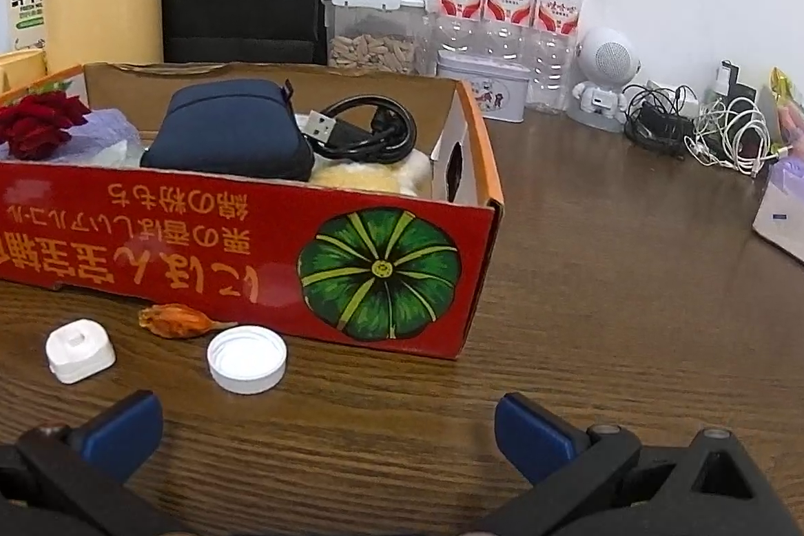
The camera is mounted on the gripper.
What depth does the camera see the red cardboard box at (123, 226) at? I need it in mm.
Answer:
195 millimetres
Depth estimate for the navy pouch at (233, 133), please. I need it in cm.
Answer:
20.5 centimetres
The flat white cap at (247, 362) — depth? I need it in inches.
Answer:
7.4 inches
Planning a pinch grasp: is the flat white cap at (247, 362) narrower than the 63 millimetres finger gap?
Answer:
yes
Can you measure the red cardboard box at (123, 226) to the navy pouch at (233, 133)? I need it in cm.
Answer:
5.9 centimetres
